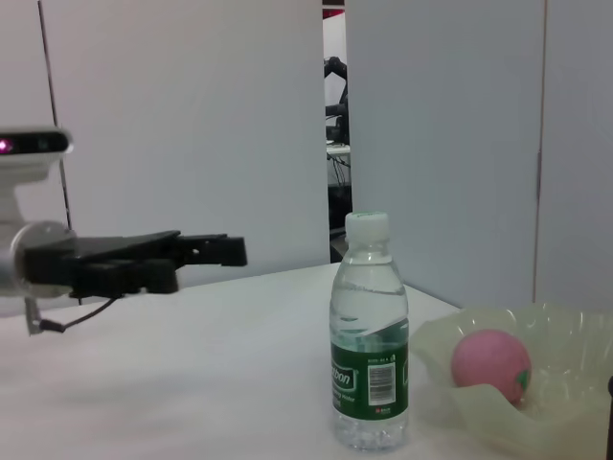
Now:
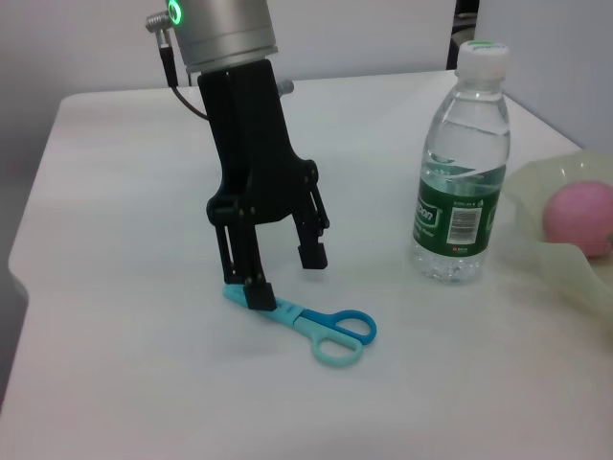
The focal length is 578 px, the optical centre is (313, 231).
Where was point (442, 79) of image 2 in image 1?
[327, 270]
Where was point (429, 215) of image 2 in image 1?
[346, 378]
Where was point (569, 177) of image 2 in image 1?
[465, 332]
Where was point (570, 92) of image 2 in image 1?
[444, 263]
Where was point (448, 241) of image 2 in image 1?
[370, 402]
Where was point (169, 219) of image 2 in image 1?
[64, 438]
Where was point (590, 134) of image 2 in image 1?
[471, 297]
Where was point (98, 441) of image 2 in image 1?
out of view
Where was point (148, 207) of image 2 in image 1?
[40, 429]
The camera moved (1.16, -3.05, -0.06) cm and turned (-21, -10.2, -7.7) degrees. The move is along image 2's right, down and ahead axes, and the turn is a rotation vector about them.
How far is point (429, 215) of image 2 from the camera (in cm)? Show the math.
Match in image 1: (346, 378)
Lens distortion: small
With the camera's turn undone = (346, 378) rotated by (21, 10.2, 7.7) degrees = (444, 174)
Shift in y = 174 - 215 = -41 px
Pixels from centre = 174 - 231 = -57 px
Depth = (focal length × move down - pixels from centre × move ahead) / shift = (578 × (-3.05) - (-57) × (-0.06)) / (-41) = (-1762.9 - 3.42) / (-41) = -1766.32 / (-41) = 43.1 cm
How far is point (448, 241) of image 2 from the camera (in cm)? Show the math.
Match in image 1: (370, 402)
Lens distortion: small
With the camera's turn undone = (370, 402) rotated by (21, 10.2, 7.7) degrees = (464, 200)
Shift in y = 200 - 241 = -41 px
Pixels from centre = 200 - 231 = -31 px
Depth = (focal length × move down - pixels from centre × move ahead) / shift = (578 × (-3.05) - (-31) × (-0.06)) / (-41) = (-1762.9 - 1.86) / (-41) = -1764.76 / (-41) = 43.0 cm
